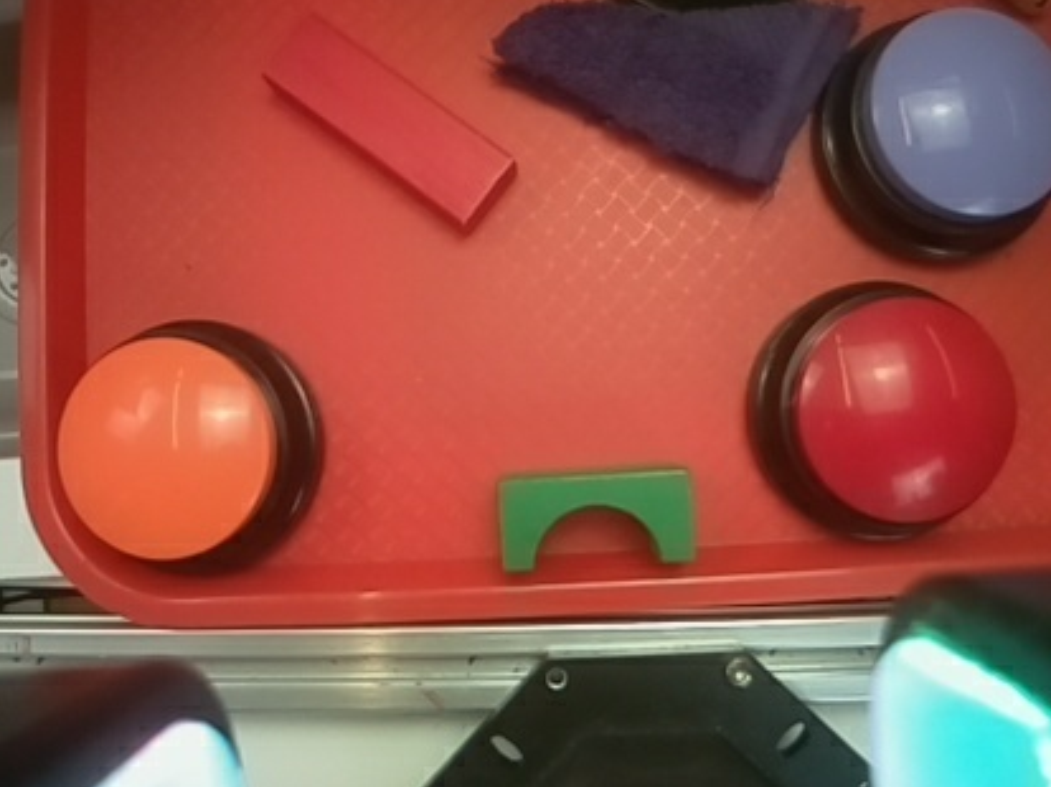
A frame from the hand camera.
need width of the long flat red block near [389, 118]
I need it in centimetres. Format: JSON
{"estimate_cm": 3}
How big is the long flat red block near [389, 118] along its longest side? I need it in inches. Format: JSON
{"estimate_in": 4}
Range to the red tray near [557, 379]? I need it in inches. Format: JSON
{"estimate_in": 12}
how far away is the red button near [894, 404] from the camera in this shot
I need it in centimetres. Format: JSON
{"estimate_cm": 27}
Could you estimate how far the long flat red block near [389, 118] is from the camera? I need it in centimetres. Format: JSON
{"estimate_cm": 29}
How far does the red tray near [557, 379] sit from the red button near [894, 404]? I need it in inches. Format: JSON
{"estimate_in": 4}
